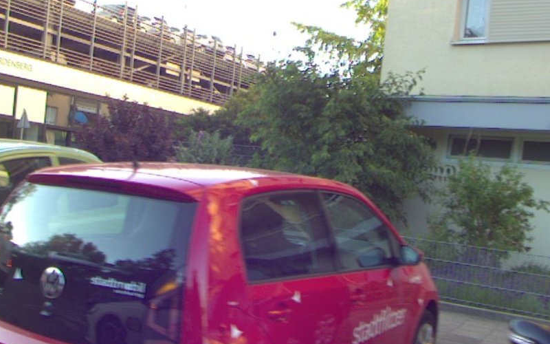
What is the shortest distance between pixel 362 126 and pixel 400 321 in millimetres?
7600

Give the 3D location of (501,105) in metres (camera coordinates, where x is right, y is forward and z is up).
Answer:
(3.63, 11.65, 1.02)

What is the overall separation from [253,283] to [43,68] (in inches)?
1182

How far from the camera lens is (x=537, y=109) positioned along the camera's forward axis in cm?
1141

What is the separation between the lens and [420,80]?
1305 cm

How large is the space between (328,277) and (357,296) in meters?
0.32

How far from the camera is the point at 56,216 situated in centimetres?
300

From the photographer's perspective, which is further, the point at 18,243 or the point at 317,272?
the point at 317,272

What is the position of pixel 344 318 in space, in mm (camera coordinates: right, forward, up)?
(351, 3601, -739)

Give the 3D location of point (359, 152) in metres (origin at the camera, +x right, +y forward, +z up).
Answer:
(1.35, 11.54, 0.31)

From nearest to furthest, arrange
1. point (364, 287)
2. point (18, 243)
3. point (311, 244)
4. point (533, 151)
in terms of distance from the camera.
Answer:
1. point (18, 243)
2. point (311, 244)
3. point (364, 287)
4. point (533, 151)

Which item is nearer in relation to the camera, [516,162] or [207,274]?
[207,274]

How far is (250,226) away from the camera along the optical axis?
118 inches

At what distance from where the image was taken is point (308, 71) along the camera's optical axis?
1221 cm

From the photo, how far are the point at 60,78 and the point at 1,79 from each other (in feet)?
10.9

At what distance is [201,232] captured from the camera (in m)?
2.74

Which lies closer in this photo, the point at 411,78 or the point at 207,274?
the point at 207,274

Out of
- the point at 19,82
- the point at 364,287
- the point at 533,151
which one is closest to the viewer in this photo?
the point at 364,287

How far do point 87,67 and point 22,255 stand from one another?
104 ft

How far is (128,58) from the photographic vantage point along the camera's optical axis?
42.5 metres

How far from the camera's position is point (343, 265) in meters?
3.74

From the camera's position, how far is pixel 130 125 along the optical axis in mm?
12967

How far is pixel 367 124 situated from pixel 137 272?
27.2 ft
